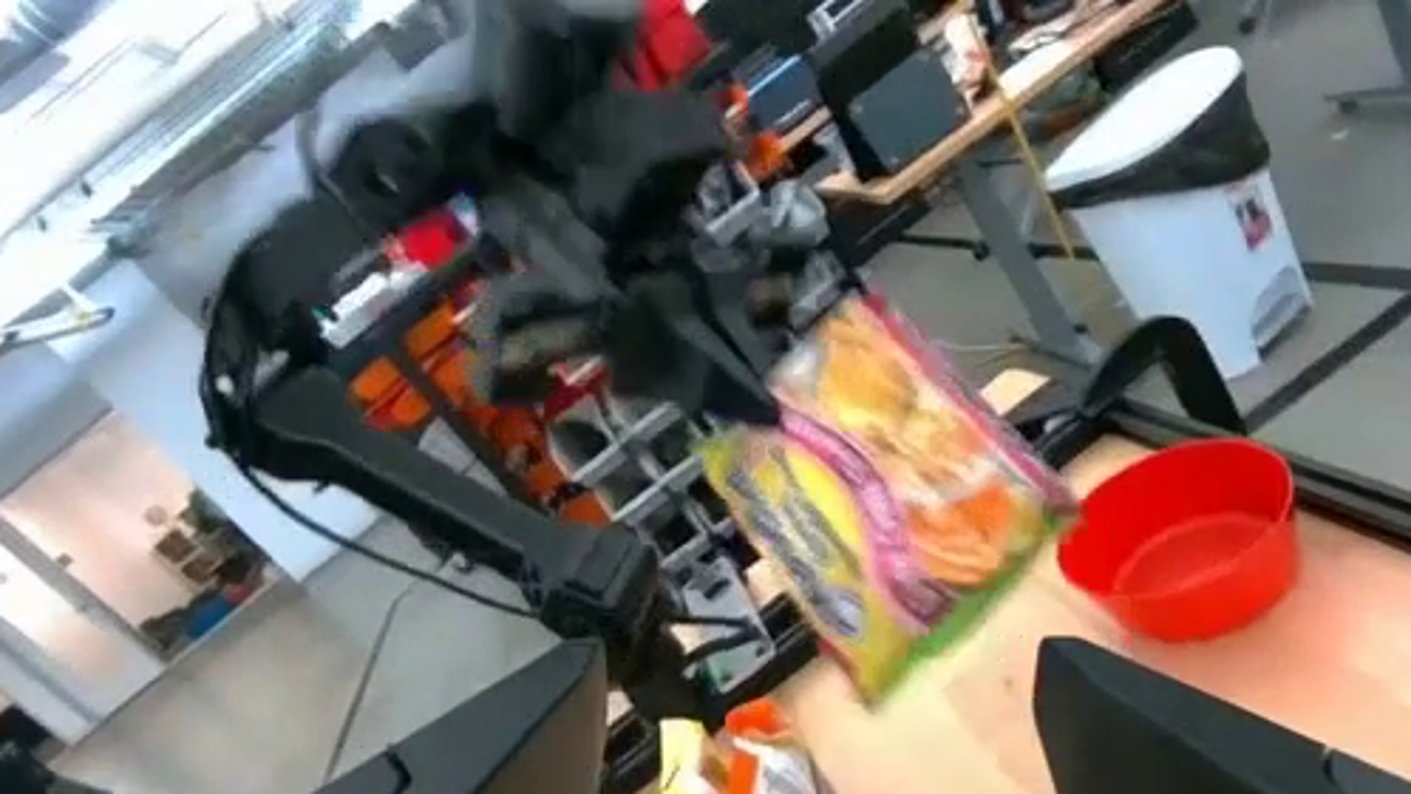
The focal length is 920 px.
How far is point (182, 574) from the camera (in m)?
4.910
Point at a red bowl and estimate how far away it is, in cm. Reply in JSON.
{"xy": [1182, 543], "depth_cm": 51.1}
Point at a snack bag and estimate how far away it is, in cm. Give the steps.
Position in the image: (891, 494)
Endpoints: (777, 396), (981, 605)
Apparent size = sqrt((981 - 777)^2 + (605 - 396)^2) = 292 px
True size ≈ 11.7 cm
Depth = focal length * true size / apparent size = 920 * 11.7 / 292 = 36.9 cm
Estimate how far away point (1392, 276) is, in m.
2.011
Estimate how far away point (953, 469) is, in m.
0.332
